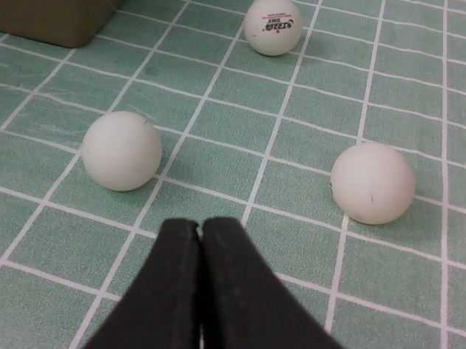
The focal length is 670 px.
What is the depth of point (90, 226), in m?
0.325
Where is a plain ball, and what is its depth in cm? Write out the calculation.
Position in the image: (372, 183)
Opposite edges: (349, 148), (397, 219)
Size in the image = sqrt((397 - 349)^2 + (219 - 148)^2) = 86 px
Real size ≈ 4.1 cm
Distance from the camera = focal length * real size / size in the image = 670 * 4.1 / 86 = 31.9 cm
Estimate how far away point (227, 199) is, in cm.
34.7
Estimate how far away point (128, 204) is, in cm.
33.8
